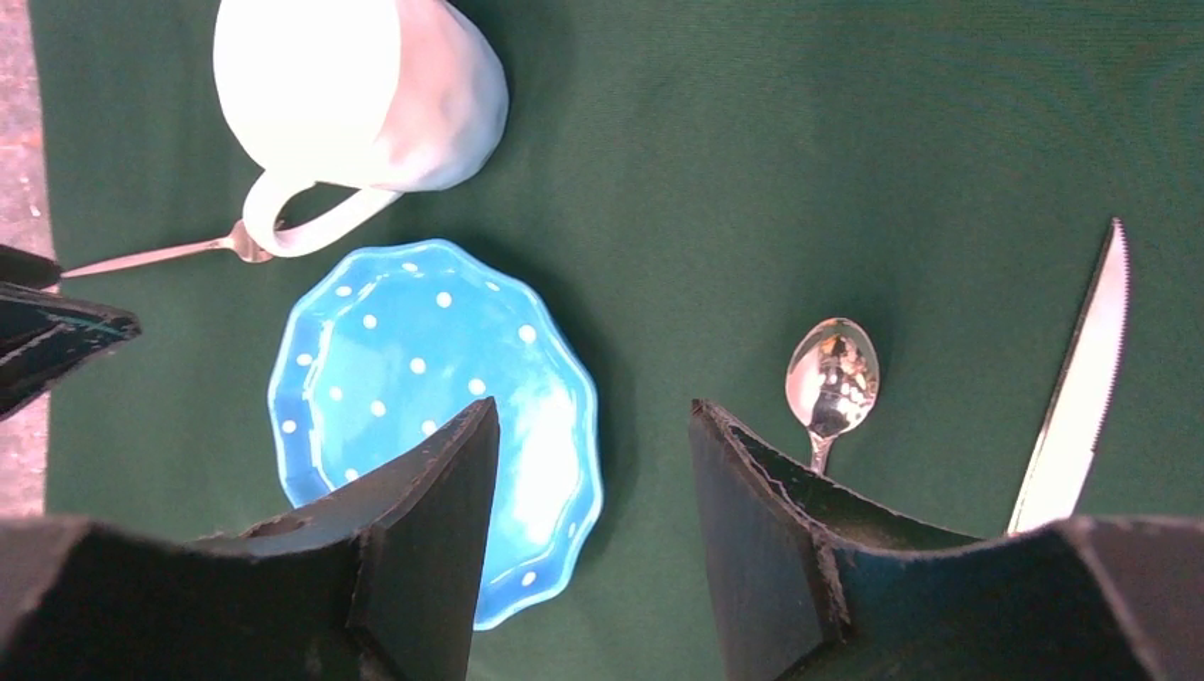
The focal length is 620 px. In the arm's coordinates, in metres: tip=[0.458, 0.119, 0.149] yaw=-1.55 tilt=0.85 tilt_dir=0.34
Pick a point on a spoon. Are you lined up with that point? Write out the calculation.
Spoon: pixel (834, 362)
Spot straight below the gripper: (696, 354)
Offset right in the image ≈ 0.057 m
Offset up in the image ≈ 0.001 m
Image right, in the arm's axes = (cos(yaw), sin(yaw)) = (cos(-1.55), sin(-1.55)) = (0.021, -1.000)
Image up, in the arm's axes = (-sin(yaw), cos(yaw)) = (1.000, 0.021)
Move = offset right × image right + offset up × image up = 0.057 × (0.021, -1.000) + 0.001 × (1.000, 0.021) = (0.002, -0.057) m
Target = tip + move = (0.458, 0.119) + (0.002, -0.057) = (0.460, 0.062) m
Length of the move = √(0.002² + (-0.057)²) = 0.057 m
Lined up (within 0.02 m)? 0.057 ≥ 0.02, so no
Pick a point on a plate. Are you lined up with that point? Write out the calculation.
Plate: pixel (419, 332)
Spot straight below the gripper: (696, 354)
Offset right in the image ≈ -0.142 m
Offset up in the image ≈ 0.007 m
Image right, in the arm's axes = (cos(yaw), sin(yaw)) = (cos(-1.55), sin(-1.55)) = (0.021, -1.000)
Image up, in the arm's axes = (-sin(yaw), cos(yaw)) = (1.000, 0.021)
Move = offset right × image right + offset up × image up = -0.142 × (0.021, -1.000) + 0.007 × (1.000, 0.021) = (0.004, 0.142) m
Target = tip + move = (0.458, 0.119) + (0.004, 0.142) = (0.462, 0.261) m
Length of the move = √(0.004² + 0.142²) = 0.142 m
Lined up (within 0.02 m)? 0.142 ≥ 0.02, so no
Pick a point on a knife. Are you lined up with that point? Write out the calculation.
Knife: pixel (1064, 453)
Spot straight below the gripper: (696, 354)
Offset right in the image ≈ 0.139 m
Offset up in the image ≈ -0.033 m
Image right, in the arm's axes = (cos(yaw), sin(yaw)) = (cos(-1.55), sin(-1.55)) = (0.021, -1.000)
Image up, in the arm's axes = (-sin(yaw), cos(yaw)) = (1.000, 0.021)
Move = offset right × image right + offset up × image up = 0.139 × (0.021, -1.000) + (-0.033) × (1.000, 0.021) = (-0.030, -0.140) m
Target = tip + move = (0.458, 0.119) + (-0.030, -0.140) = (0.428, -0.021) m
Length of the move = √((-0.030)² + (-0.140)²) = 0.143 m
Lined up (within 0.02 m)? 0.143 ≥ 0.02, so no
